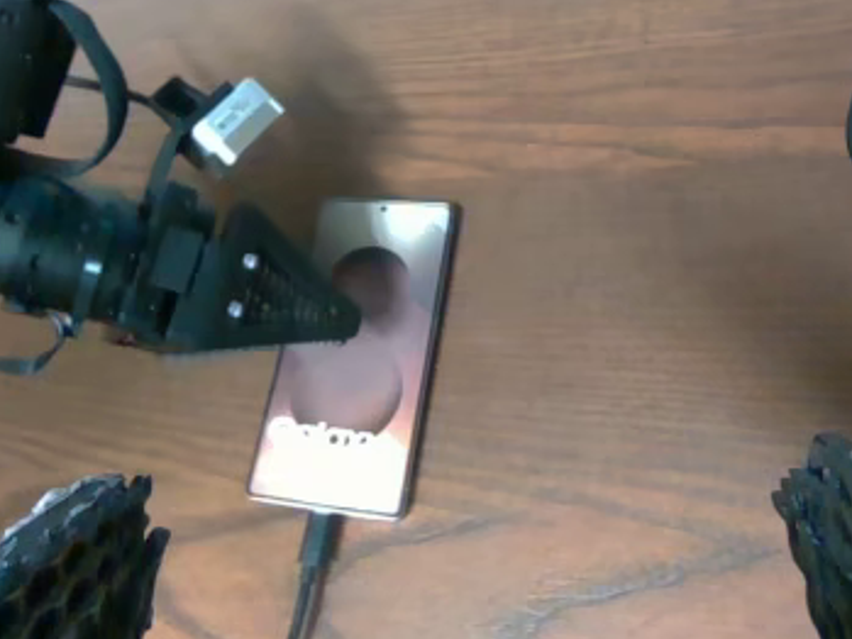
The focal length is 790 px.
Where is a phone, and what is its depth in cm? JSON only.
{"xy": [347, 389], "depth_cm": 39.4}
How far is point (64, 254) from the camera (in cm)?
29.7
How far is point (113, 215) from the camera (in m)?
0.306
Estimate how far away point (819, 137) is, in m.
0.384
